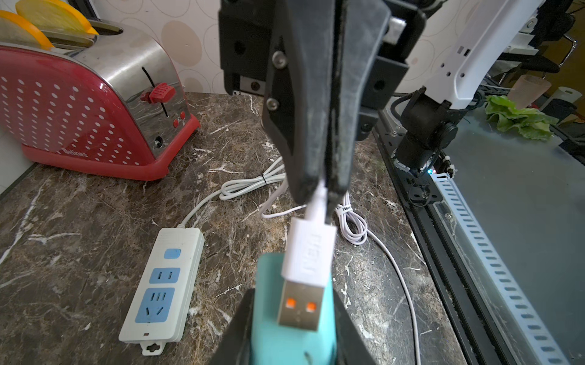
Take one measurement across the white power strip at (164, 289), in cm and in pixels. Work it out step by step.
Actual size: about 6.5 cm
Edges: (140, 280), (190, 299)
Size in the image = sqrt((190 - 140)^2 + (299 - 280)^2) = 53 px
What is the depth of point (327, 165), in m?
0.064
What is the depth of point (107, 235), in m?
0.318
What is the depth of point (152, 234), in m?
0.324
